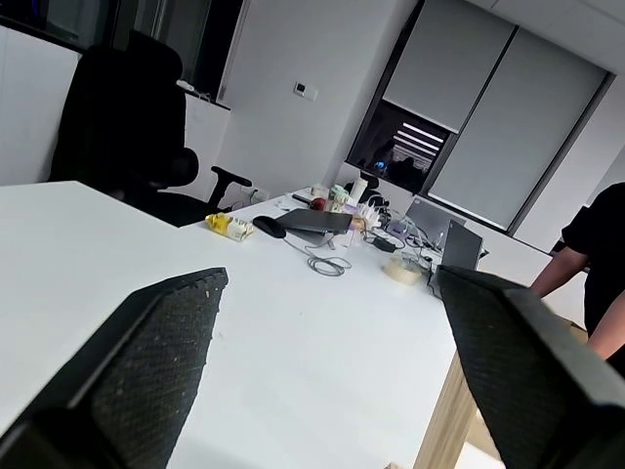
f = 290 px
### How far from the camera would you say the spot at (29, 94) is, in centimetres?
100.5 cm.

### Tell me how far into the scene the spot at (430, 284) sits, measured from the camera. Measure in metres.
1.019 m.

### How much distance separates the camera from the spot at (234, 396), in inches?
12.6 in.

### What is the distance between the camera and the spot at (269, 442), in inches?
11.4 in.

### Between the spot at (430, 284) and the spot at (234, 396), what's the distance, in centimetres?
83.9 cm.

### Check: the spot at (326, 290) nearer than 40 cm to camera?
No.

